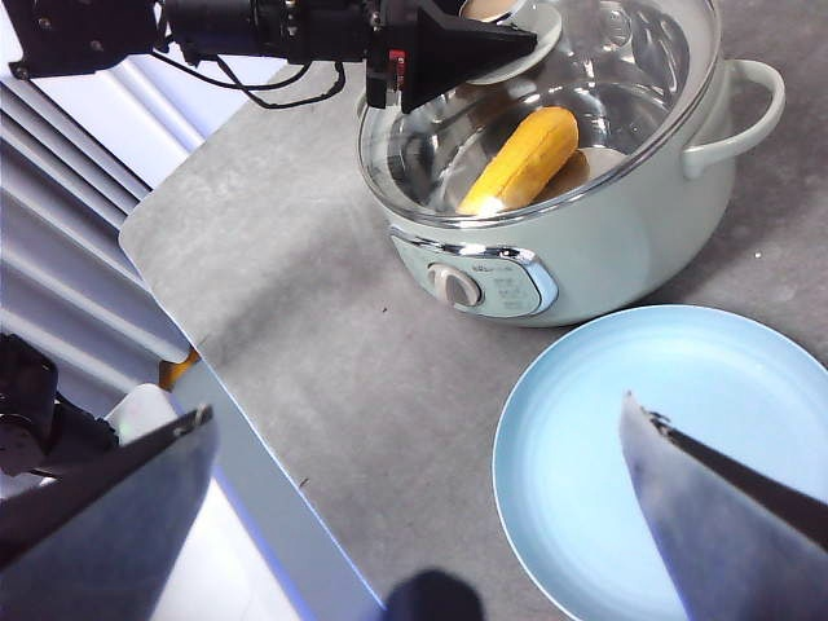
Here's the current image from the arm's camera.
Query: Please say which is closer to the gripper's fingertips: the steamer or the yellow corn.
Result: steamer
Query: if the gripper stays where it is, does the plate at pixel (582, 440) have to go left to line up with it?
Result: Yes.
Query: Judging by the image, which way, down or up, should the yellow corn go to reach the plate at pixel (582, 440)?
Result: down
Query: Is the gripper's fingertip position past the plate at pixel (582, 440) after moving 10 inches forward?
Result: Yes.
